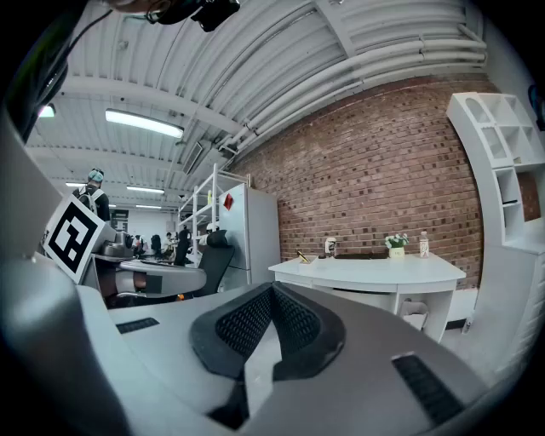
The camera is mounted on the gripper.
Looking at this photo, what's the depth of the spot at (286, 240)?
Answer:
155.8 cm
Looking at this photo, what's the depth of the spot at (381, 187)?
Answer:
90.6 cm
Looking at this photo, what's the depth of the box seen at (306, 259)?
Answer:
83.4 cm
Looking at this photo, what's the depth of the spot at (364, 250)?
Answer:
98.9 cm
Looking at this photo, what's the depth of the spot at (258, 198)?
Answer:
134.9 cm
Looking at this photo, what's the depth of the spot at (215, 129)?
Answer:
194.7 cm
